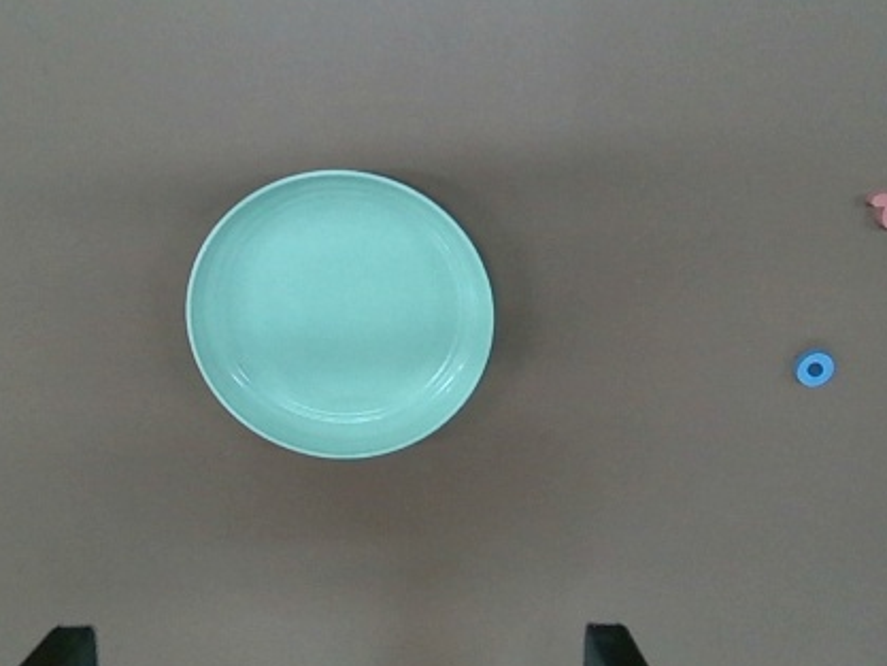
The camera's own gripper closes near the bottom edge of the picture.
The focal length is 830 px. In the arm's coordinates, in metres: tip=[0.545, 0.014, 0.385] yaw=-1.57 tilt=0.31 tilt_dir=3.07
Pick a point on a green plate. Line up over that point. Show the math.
Green plate: at (339, 298)
Spot straight below the gripper: (391, 193)
Gap right in the image ≈ -0.037 m
Gap up in the image ≈ -0.073 m
Image right, in the arm's axes = (cos(yaw), sin(yaw)) = (cos(-1.57), sin(-1.57)) = (0.001, -1.000)
Image up, in the arm's axes = (-sin(yaw), cos(yaw)) = (1.000, 0.001)
Move = gap right · image right + gap up · image up = -0.037 · (0.001, -1.000) + (-0.073) · (1.000, 0.001) = (-0.073, 0.037) m
Target = tip + move = (0.545, 0.014) + (-0.073, 0.037) = (0.472, 0.051) m
Distance to move = √((-0.073)² + 0.037²) = 0.082 m
Lined up before moving (within 0.02 m)? 0.082 ≥ 0.02, so no
